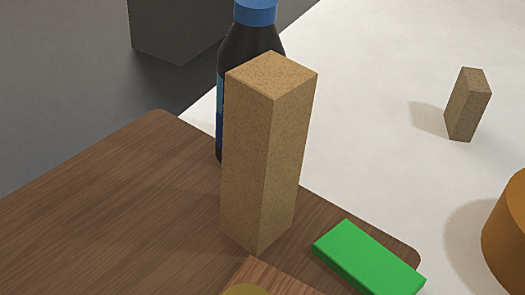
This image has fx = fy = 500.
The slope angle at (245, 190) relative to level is 90 degrees.
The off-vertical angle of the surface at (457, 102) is 0 degrees.
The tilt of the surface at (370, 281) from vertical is 90 degrees.
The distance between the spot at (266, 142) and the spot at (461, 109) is 24.3 centimetres.
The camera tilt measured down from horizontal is 40 degrees.
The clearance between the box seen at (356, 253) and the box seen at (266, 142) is 2.4 centimetres.
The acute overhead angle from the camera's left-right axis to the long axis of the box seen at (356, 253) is 46 degrees.
